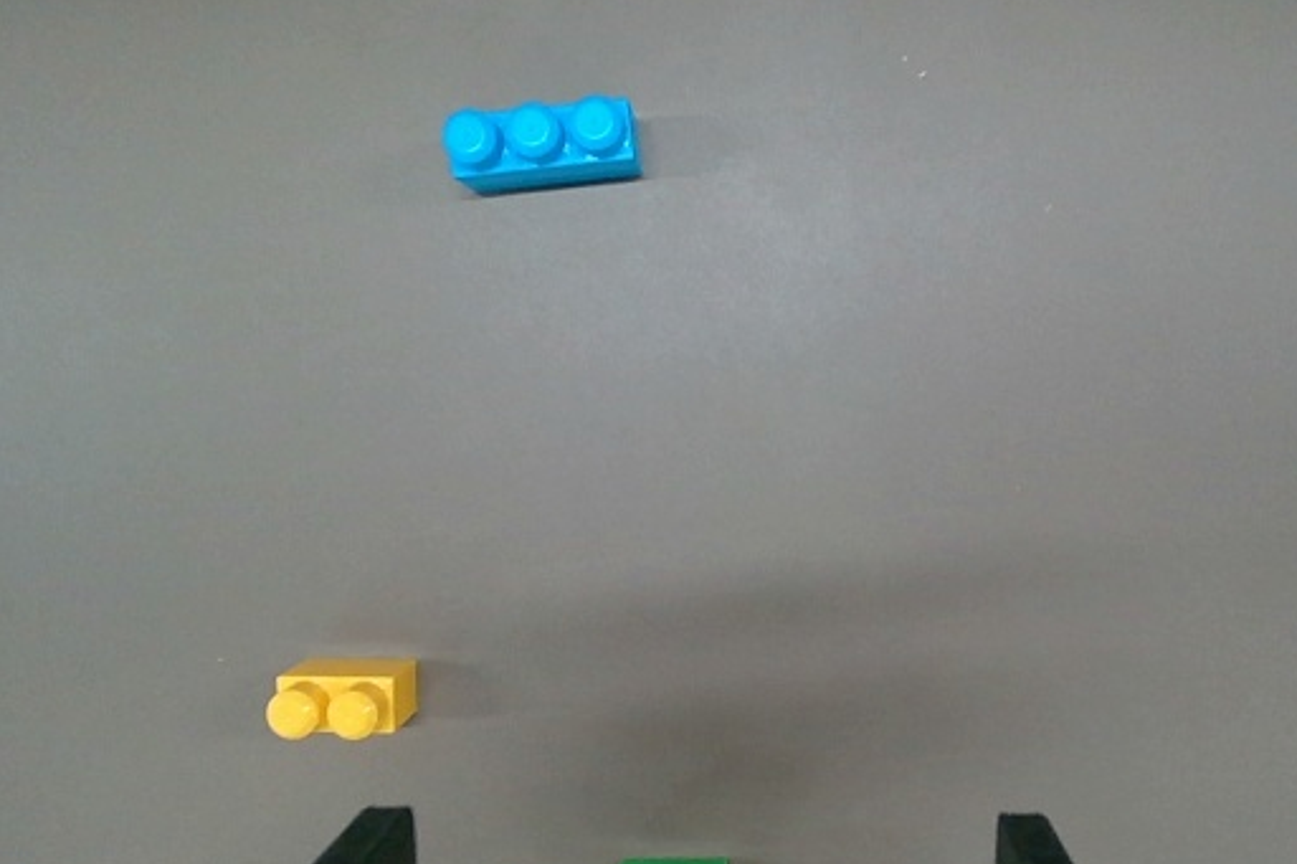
(1) Printing this photo line by line beginning at the top, would the longer blue block at pixel column 530, row 145 start printing earlier than the yellow block at pixel column 350, row 698? Return JSON.
Solution: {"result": "yes"}
(2) For someone standing behind the camera and looking the same way, is the yellow block at pixel column 350, row 698 to their left or right? Return JSON.
Solution: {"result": "left"}
